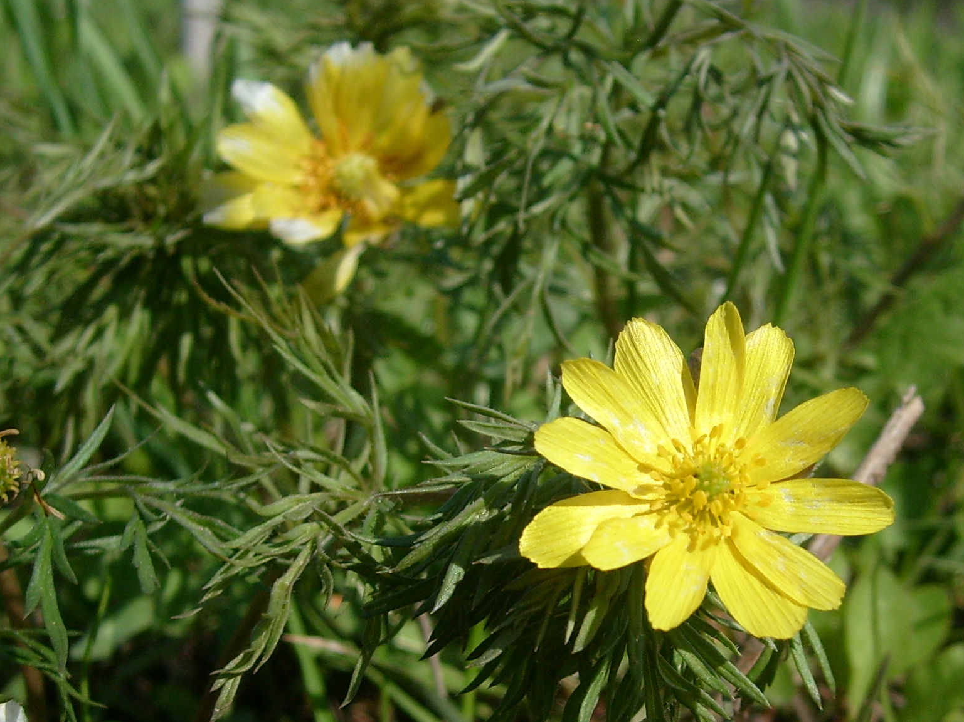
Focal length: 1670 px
The vector from the yellow flower at pixel (703, 477) to the yellow flower petal at pixel (821, 506) has a length of 1.8 cm.
Looking through the camera, the yellow flower at pixel (703, 477) is about 23.7 cm away.
The 3D distance between pixel (502, 176) and pixel (508, 256) comes to 1.6 cm.
The distance from the camera to the yellow flower petal at pixel (821, 506) is 24.0 cm.
Measured from the camera, the farther of pixel (508, 256) and pixel (592, 542) is pixel (508, 256).
